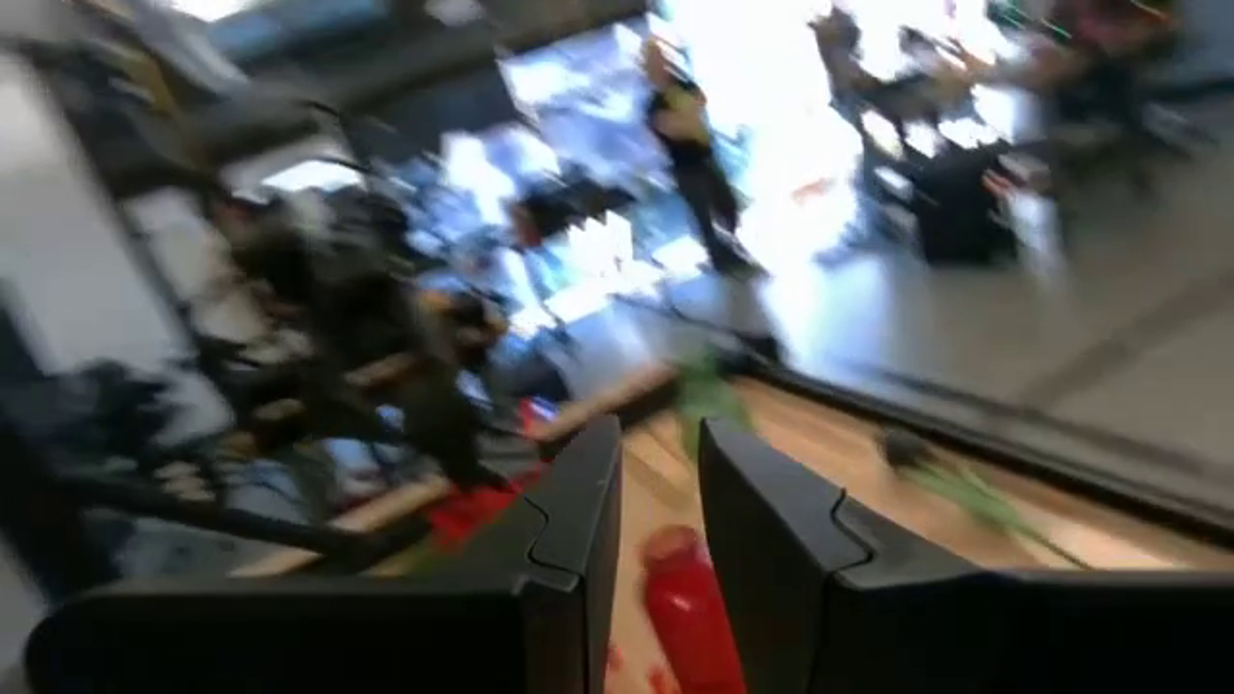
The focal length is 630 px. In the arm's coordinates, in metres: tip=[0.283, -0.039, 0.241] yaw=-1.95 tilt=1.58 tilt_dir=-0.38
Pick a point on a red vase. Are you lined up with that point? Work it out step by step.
Red vase: pixel (693, 602)
Spot straight below the gripper: below the image
Gap right in the image ~ -0.028 m
Gap up in the image ~ 0.155 m
Image right, in the arm's axes = (cos(yaw), sin(yaw)) = (cos(-1.95), sin(-1.95)) = (-0.370, -0.929)
Image up, in the arm's axes = (-sin(yaw), cos(yaw)) = (0.929, -0.370)
Move = gap right * image right + gap up * image up = -0.028 * (-0.370, -0.929) + 0.155 * (0.929, -0.370) = (0.154, -0.031) m
Target = tip + move = (0.283, -0.039) + (0.154, -0.031) = (0.437, -0.070) m
Distance to move = sqrt(0.154**2 + (-0.031)**2) = 0.157 m
Lined up (within 0.02 m)? 0.157 >= 0.02, so no
